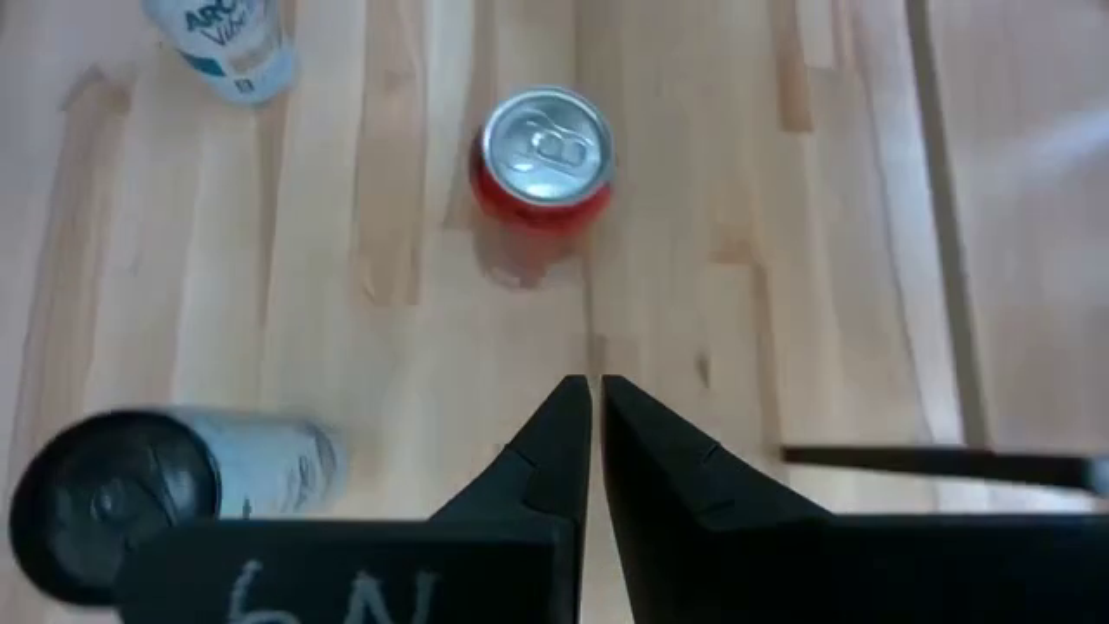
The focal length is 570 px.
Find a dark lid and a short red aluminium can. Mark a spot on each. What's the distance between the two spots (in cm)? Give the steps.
Dark lid: at (122, 479), depth ≈ 15.9 cm
Short red aluminium can: at (541, 155), depth ≈ 23.0 cm
Offset in the image plane ≈ 16.3 cm
Depth offset = 23.0 − 15.9 = 7.1 cm
Straight-line distance = √(offset in the image plane² + depth offset²) = √(16.3² + 7.1²) = 17.8 cm
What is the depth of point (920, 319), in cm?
36.9
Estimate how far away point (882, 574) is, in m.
0.036
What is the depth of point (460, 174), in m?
0.353
